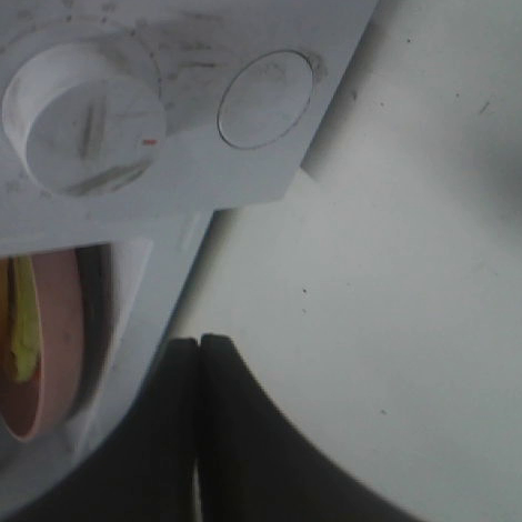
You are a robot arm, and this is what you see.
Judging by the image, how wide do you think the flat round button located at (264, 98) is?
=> Approx. 3.5 centimeters
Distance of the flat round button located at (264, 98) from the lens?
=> Approx. 17.6 centimeters
